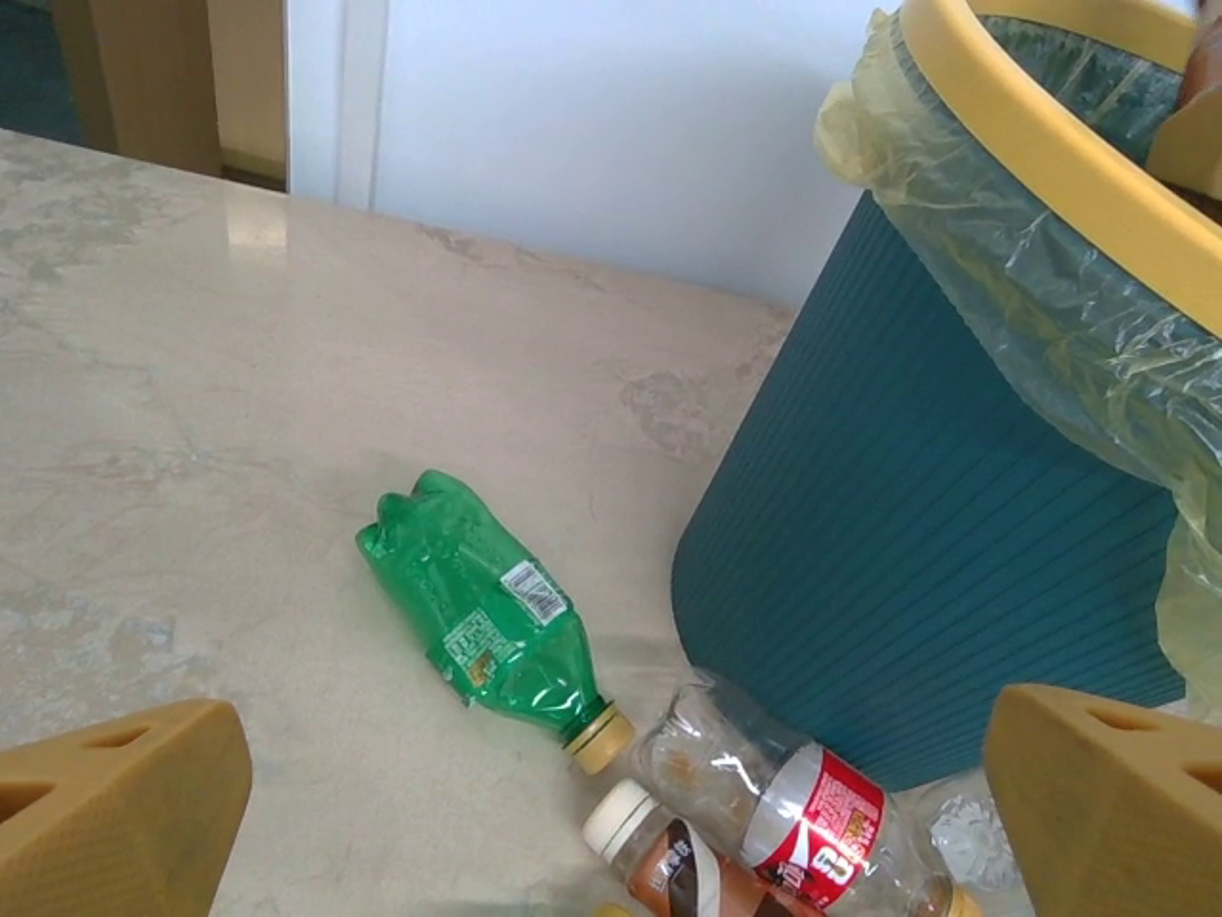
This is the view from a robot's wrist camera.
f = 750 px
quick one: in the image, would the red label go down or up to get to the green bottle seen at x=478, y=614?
Up.
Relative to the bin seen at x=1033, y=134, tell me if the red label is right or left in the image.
Left.
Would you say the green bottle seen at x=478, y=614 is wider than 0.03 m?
Yes.
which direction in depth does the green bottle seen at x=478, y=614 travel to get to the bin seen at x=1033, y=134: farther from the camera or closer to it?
Closer.
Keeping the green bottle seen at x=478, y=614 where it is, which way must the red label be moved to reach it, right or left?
Left.
